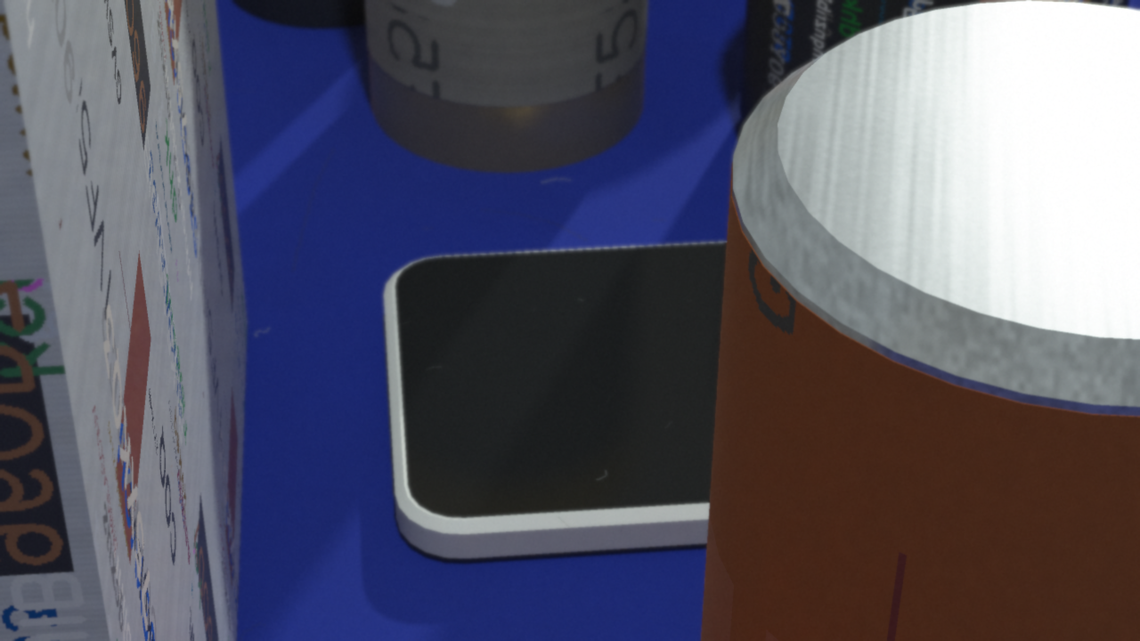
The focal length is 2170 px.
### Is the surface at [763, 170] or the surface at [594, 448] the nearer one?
surface at [763, 170]

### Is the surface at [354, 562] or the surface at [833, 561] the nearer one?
surface at [833, 561]

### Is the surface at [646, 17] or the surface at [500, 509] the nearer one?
surface at [500, 509]

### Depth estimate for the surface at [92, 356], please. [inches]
7.0

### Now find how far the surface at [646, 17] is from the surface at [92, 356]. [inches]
10.3

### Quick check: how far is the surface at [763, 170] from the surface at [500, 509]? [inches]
5.5

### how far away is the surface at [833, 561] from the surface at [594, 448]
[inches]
5.6

